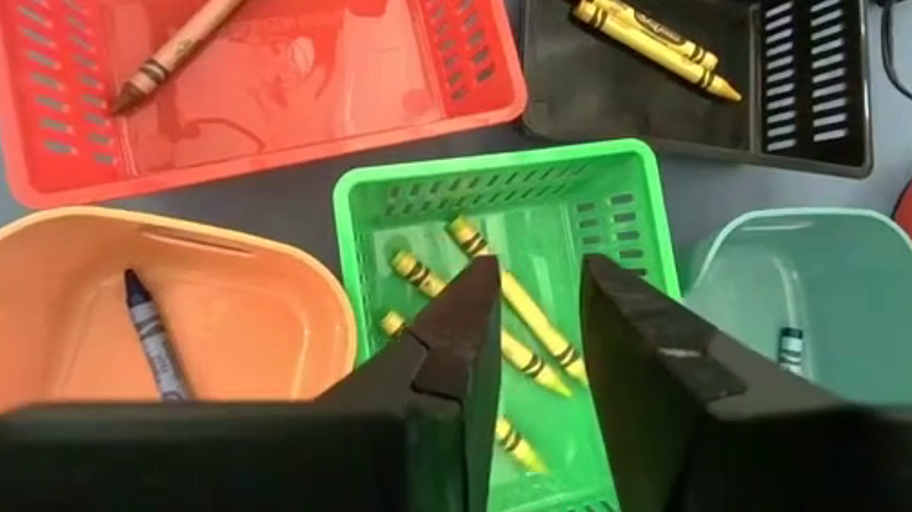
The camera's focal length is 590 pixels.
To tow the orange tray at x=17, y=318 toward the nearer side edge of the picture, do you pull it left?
yes
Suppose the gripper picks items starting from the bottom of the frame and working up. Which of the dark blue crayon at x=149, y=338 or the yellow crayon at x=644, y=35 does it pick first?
the dark blue crayon
